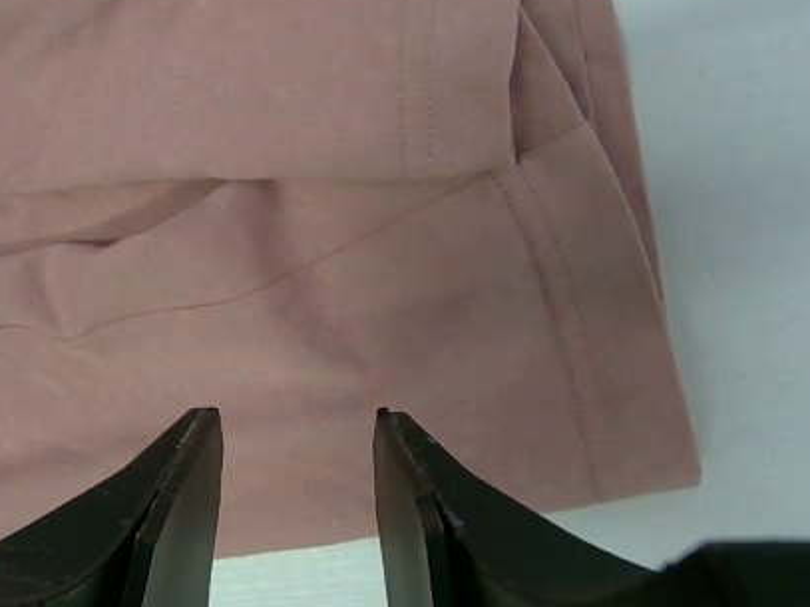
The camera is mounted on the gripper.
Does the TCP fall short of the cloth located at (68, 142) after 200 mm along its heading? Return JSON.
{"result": false}
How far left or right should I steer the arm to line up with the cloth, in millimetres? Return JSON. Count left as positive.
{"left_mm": 62}
